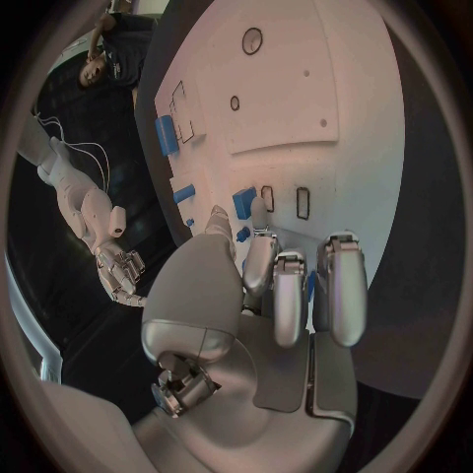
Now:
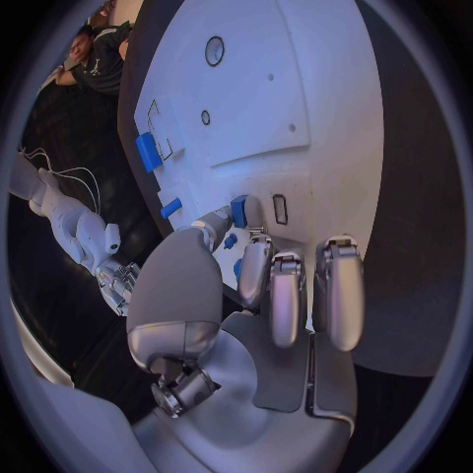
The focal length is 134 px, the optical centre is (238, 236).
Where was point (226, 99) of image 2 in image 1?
[258, 87]
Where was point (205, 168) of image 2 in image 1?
[226, 155]
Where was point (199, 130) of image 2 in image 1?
[226, 115]
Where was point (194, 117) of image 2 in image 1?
[222, 102]
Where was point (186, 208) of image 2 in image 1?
[199, 196]
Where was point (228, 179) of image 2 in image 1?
[250, 168]
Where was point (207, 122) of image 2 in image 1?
[236, 108]
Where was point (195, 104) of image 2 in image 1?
[225, 89]
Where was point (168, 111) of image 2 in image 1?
[193, 94]
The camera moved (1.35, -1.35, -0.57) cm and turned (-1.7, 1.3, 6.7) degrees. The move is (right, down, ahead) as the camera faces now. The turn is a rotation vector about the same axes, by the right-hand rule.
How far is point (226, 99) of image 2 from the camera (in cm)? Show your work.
Same point in image 1: (258, 87)
Lens distortion: too large to triangulate
Estimated depth ≈ 8.8 cm
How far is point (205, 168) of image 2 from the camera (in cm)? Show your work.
Same point in image 1: (226, 155)
Lens distortion: too large to triangulate
Estimated depth ≈ 15.5 cm
